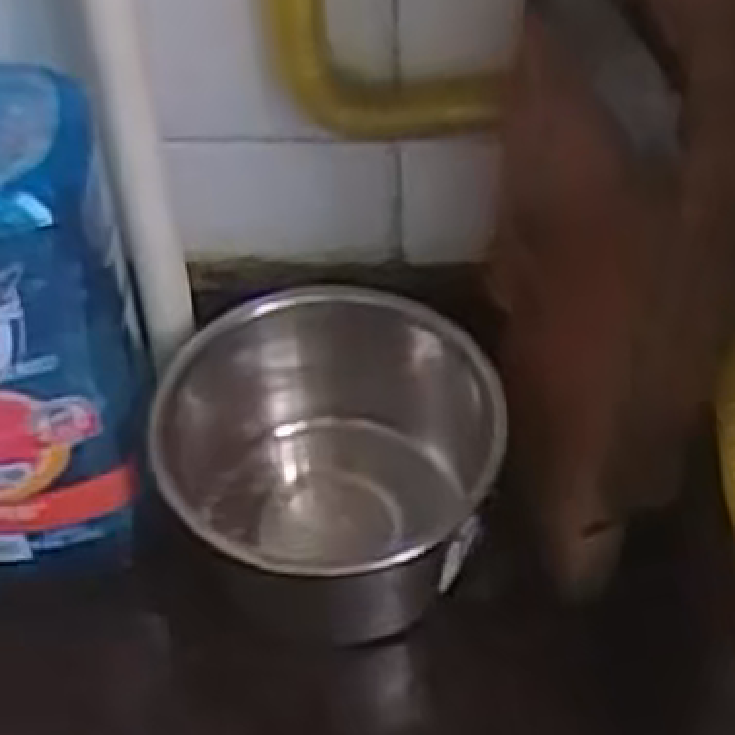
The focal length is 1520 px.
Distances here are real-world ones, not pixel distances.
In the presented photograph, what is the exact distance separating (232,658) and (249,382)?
114 mm

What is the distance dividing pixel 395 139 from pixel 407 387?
0.12 metres

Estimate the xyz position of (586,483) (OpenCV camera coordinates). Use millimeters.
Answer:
(79, 42, 554)

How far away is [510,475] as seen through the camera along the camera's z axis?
1.961ft

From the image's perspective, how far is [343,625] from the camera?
22.85 inches

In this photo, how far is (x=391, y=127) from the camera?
55.5 cm

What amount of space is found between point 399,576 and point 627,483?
0.10 m

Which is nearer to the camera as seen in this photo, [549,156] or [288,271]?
[549,156]

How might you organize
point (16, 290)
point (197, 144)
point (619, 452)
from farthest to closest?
point (197, 144), point (619, 452), point (16, 290)

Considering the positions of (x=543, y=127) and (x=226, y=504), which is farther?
(x=226, y=504)

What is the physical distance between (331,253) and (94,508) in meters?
0.14

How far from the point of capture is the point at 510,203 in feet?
1.82

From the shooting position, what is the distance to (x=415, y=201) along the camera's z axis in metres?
0.61

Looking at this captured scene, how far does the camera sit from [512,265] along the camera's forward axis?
0.57 m

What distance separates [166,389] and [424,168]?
0.13 m

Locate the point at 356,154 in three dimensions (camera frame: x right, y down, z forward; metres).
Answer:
(-0.004, -0.083, 0.589)

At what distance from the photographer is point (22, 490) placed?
0.55 meters

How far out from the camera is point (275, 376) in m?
0.64

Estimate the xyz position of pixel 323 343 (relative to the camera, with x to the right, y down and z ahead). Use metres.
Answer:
(-0.019, -0.010, 0.641)

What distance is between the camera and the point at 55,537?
58.2 cm

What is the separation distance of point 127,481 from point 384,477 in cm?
10.8

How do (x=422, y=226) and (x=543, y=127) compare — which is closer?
(x=543, y=127)

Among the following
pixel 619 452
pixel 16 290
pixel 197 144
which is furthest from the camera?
pixel 197 144
